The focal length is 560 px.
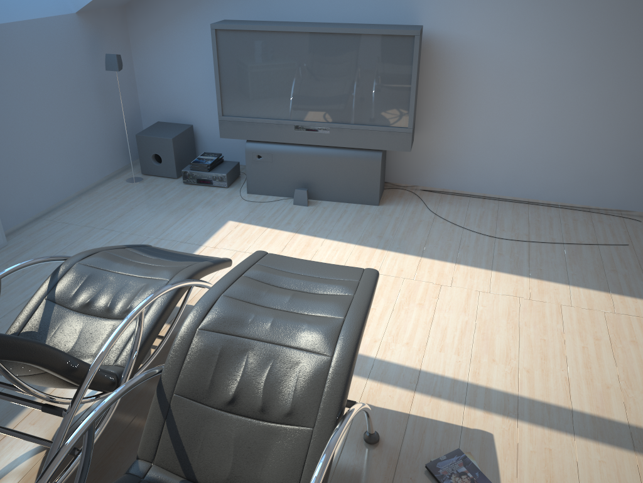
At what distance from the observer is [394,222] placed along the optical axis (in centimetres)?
457

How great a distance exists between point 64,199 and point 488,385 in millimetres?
3879

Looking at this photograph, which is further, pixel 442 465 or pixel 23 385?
pixel 442 465

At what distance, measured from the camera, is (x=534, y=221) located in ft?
15.1

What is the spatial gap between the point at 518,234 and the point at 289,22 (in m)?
2.51

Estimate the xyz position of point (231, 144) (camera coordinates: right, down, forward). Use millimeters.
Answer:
(-904, -973, 5586)

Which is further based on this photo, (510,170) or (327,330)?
(510,170)

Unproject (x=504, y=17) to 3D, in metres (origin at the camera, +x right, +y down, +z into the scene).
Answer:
(1.42, -1.74, 4.34)

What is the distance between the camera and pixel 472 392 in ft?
9.27

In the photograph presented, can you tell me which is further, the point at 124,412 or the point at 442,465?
the point at 124,412

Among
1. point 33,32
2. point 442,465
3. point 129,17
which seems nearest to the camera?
point 442,465

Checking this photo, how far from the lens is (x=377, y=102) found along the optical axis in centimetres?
451

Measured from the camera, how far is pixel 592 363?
119 inches

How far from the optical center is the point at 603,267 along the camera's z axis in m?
3.93

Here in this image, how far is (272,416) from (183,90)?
4247 mm

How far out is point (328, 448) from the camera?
1678 millimetres

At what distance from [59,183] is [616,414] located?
446 centimetres

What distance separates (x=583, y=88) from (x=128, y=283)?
370cm

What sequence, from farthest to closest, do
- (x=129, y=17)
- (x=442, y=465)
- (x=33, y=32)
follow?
1. (x=129, y=17)
2. (x=33, y=32)
3. (x=442, y=465)

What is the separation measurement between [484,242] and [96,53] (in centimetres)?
376

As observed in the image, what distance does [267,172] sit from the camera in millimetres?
4962

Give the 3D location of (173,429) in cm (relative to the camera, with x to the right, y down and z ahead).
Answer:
(-54, 68, 202)

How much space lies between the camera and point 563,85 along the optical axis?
14.5ft
